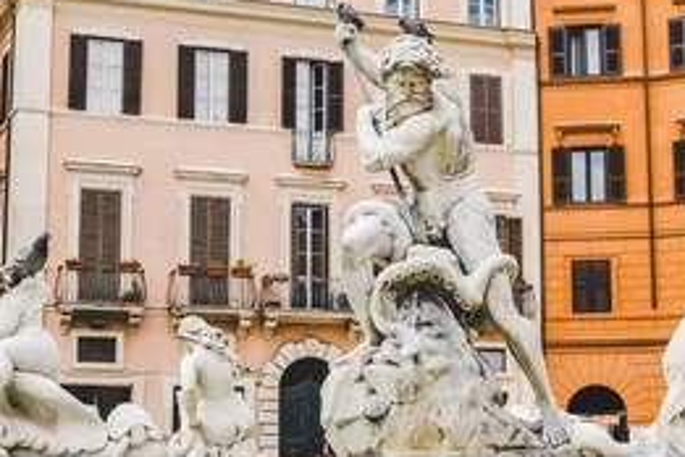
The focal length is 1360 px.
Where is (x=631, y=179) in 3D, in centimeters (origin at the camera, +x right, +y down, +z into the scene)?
(726, -122, 3396)

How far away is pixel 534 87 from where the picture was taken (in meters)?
35.0

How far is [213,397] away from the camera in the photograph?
6025 mm

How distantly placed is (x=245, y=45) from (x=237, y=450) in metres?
27.4

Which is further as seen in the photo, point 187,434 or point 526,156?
point 526,156

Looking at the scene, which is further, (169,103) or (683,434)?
(169,103)

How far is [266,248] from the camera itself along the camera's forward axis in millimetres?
31907

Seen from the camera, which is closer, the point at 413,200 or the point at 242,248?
the point at 413,200

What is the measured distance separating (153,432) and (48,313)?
987 inches

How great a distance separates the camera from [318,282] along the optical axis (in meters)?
31.7

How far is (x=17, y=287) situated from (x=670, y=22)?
30524 millimetres

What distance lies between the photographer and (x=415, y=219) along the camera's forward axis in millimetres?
6558

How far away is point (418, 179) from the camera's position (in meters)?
6.66

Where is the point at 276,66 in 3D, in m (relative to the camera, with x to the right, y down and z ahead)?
(-1.60, -3.93, 33.05)

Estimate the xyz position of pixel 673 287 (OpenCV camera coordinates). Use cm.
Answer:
(809, 144, 3302)

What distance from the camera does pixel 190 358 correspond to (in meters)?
6.04

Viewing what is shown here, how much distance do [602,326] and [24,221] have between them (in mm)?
13989

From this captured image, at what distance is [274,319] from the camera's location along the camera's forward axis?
30.7 metres

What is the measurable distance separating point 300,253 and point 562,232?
6822mm

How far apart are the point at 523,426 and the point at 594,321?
91.6 ft

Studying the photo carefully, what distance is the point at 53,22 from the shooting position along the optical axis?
31.3 meters
